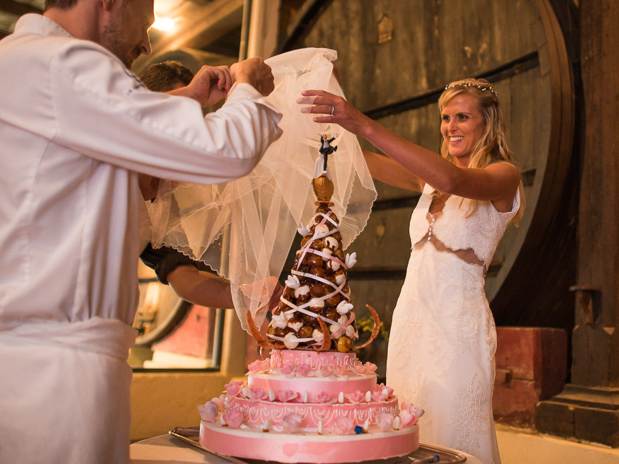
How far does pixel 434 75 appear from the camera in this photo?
3278 millimetres

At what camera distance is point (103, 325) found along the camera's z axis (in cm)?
98

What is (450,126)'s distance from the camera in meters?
1.95

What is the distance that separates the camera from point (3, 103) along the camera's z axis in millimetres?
977

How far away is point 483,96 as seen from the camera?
75.2 inches

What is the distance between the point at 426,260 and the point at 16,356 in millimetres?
1233

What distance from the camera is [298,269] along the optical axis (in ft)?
4.23

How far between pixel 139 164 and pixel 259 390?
50 cm

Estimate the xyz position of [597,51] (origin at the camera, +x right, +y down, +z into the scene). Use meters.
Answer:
(1.26, -0.79, 2.53)

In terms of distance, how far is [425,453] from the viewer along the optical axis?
1198 millimetres

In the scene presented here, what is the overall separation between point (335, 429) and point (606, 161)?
1.92 meters

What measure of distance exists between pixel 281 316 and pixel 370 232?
7.58ft

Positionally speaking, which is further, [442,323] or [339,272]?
[442,323]

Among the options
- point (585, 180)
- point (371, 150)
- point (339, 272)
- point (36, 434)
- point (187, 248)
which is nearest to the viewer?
point (36, 434)

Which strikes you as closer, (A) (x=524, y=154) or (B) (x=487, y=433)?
(B) (x=487, y=433)

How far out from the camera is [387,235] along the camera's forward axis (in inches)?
135

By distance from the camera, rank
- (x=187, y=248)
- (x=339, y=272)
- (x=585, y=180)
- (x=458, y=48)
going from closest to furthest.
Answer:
(x=339, y=272) < (x=187, y=248) < (x=585, y=180) < (x=458, y=48)

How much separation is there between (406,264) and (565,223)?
91 cm

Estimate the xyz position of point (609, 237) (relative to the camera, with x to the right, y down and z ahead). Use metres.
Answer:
(1.24, 0.02, 2.41)

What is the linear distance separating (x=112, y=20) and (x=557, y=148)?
1934 millimetres

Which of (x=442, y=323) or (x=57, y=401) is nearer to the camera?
(x=57, y=401)

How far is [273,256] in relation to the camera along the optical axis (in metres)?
1.52

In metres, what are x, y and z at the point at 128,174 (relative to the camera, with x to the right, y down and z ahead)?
(-0.30, -0.10, 1.06)
